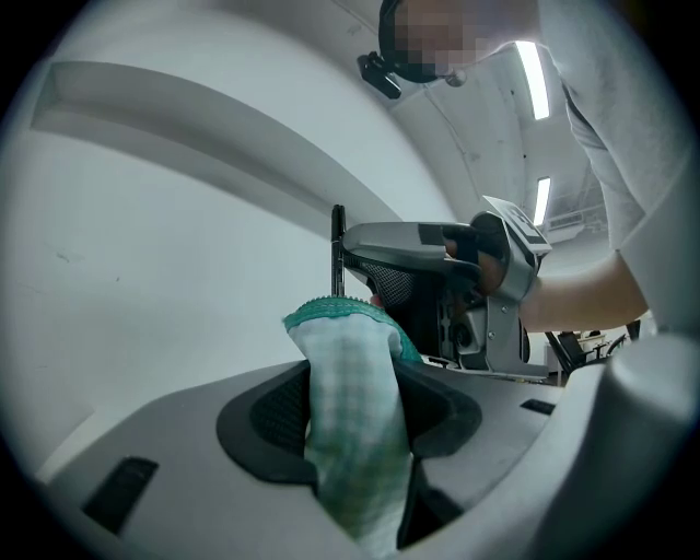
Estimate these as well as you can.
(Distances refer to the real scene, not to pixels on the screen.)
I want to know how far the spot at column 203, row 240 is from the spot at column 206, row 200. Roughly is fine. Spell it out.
one hundred seven millimetres
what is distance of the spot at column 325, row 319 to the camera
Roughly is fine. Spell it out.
one hundred two millimetres
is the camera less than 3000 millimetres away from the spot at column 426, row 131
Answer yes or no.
yes
